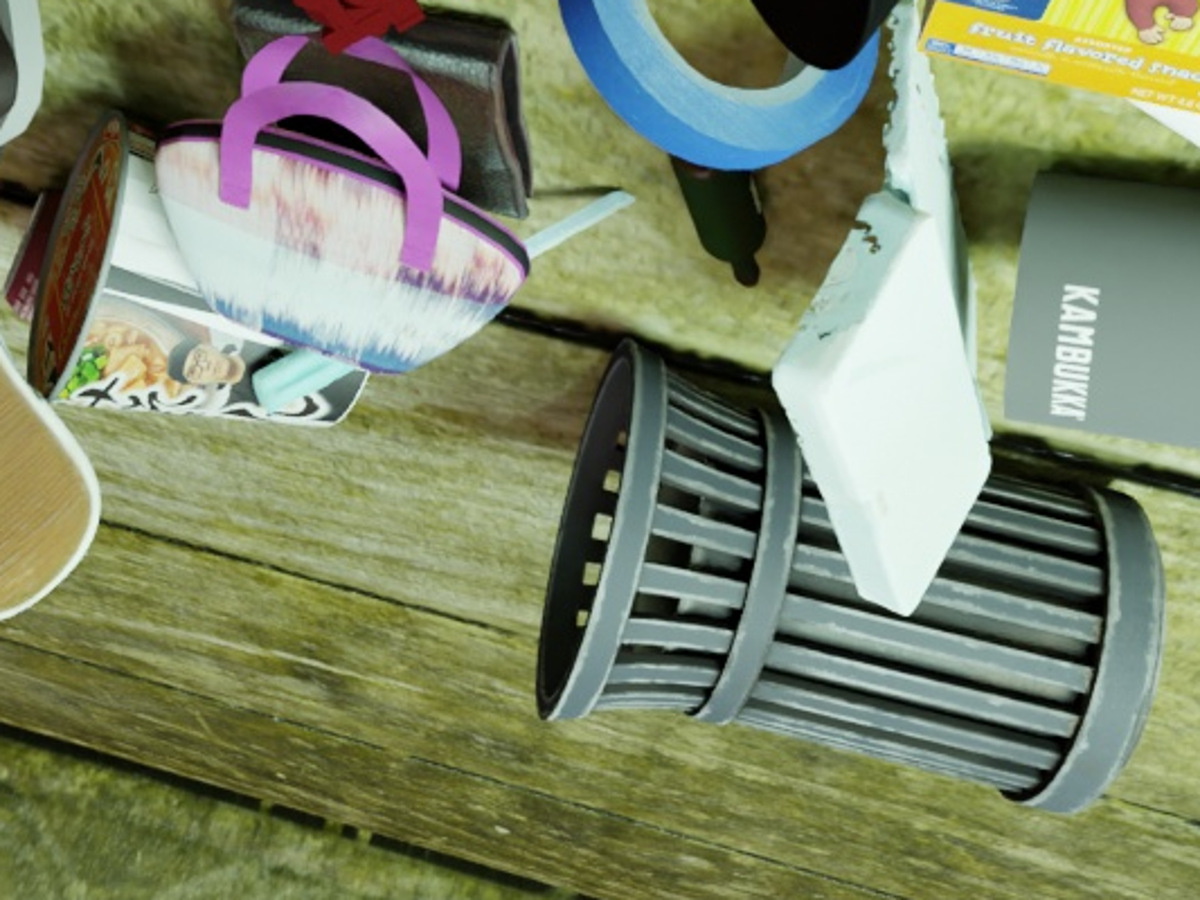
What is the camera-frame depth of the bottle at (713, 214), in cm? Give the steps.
Edge pixels: (673, 159), (757, 283)
Real span parallel to the image plane ≈ 5.4 cm
Span in the image = √((757 - 673)² + (283 - 159)²) = 150 px
Focal length ≈ 2070 px
Distance = focal length × real span / span in the image = 2070 × 5.4 / 150 = 74.5 cm
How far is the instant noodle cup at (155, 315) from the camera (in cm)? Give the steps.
Edge pixels: (88, 141), (340, 421)
Real span parallel to the image plane ≈ 15.5 cm
Span in the image = √((340 - 88)² + (421 - 141)²) = 377 px
Distance = focal length × real span / span in the image = 2070 × 15.5 / 377 = 85.1 cm
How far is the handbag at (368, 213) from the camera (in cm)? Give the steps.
Edge pixels: (258, 50), (437, 359)
Real span parallel to the image plane ≈ 12.3 cm
Span in the image = √((437 - 258)² + (359 - 50)²) = 357 px
Distance = focal length × real span / span in the image = 2070 × 12.3 / 357 = 71.3 cm
